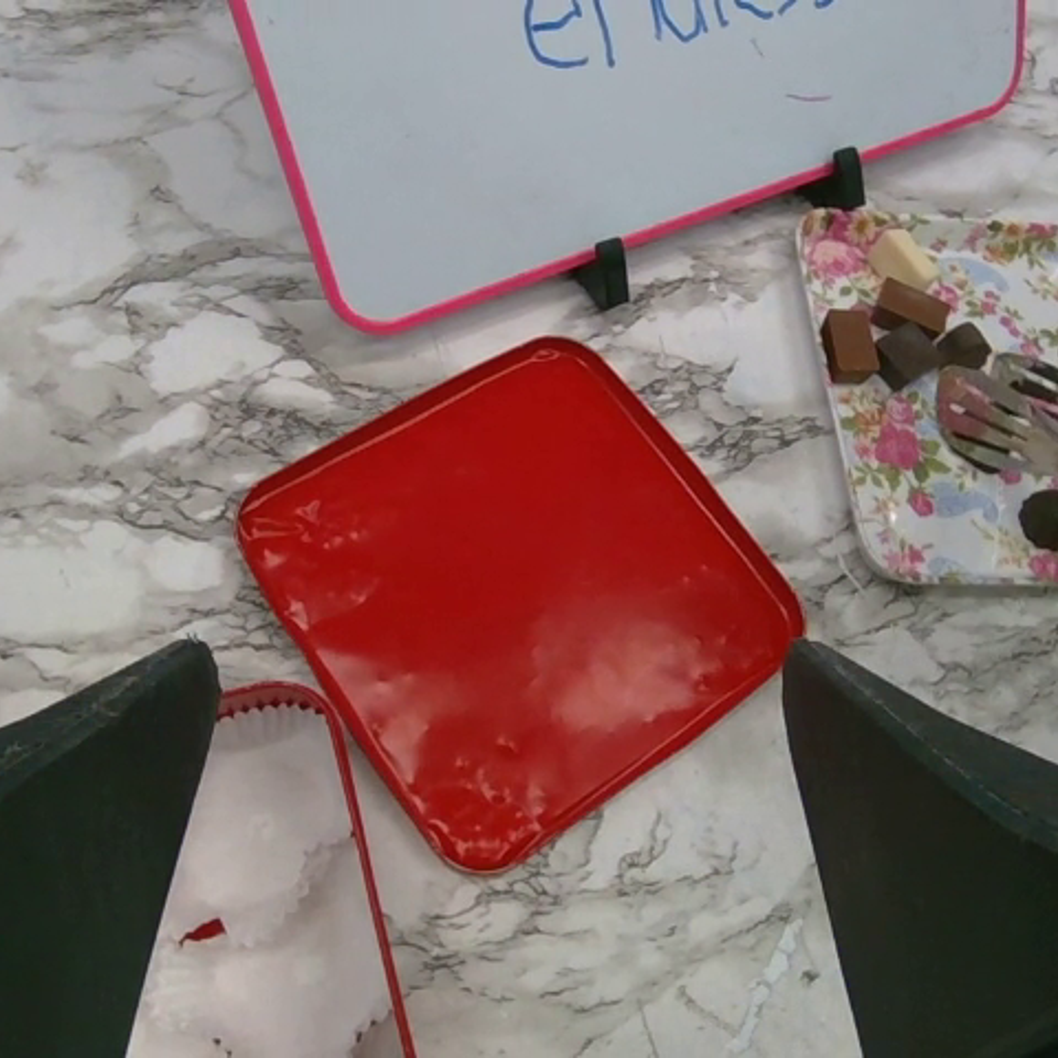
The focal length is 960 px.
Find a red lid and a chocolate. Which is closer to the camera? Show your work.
Red lid: at (536, 605), depth ≈ 39.8 cm
Chocolate: at (847, 340), depth ≈ 46.5 cm
Comparison: 39.8 < 46.5
Answer: red lid
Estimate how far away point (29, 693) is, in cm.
35.6
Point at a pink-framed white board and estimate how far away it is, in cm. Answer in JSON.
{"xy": [510, 131], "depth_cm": 41.3}
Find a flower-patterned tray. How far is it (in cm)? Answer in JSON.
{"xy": [1023, 270], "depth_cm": 52.4}
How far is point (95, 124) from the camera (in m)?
0.47
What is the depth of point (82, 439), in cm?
40.0
